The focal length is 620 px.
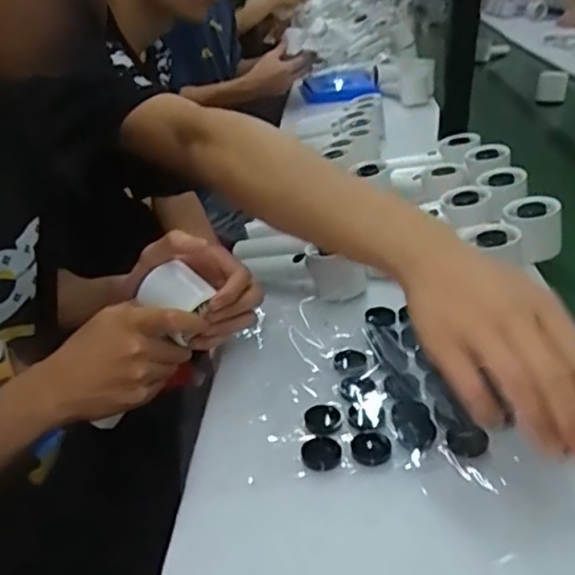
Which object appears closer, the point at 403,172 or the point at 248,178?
the point at 248,178

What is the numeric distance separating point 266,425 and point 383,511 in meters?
0.115

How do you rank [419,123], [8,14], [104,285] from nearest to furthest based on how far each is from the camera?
1. [8,14]
2. [104,285]
3. [419,123]

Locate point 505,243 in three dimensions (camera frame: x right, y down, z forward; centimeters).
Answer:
(21.8, -4.4, 63.9)

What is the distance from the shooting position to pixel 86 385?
505 mm

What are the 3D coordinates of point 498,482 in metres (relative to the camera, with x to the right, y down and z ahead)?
(0.148, 0.137, 0.448)

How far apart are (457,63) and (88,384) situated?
30.07 inches

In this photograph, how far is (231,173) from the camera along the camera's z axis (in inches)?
21.80

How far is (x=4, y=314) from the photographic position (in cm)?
59.2

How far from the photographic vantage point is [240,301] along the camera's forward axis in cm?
55.3

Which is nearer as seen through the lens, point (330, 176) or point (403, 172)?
point (330, 176)

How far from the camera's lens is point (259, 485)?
463 millimetres

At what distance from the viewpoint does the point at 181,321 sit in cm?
50.9

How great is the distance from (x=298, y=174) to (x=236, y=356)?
0.180 meters

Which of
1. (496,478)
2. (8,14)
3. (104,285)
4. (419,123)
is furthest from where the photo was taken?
(419,123)

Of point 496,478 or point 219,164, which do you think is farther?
point 219,164

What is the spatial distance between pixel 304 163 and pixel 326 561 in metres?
0.294

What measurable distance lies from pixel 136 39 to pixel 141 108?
0.296m

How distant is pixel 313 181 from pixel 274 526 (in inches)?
10.37

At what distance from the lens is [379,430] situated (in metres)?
0.485

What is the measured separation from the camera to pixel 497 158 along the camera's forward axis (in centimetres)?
85.5

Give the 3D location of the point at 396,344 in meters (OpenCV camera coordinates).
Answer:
(0.101, 0.053, 0.588)

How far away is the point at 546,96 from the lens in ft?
4.451
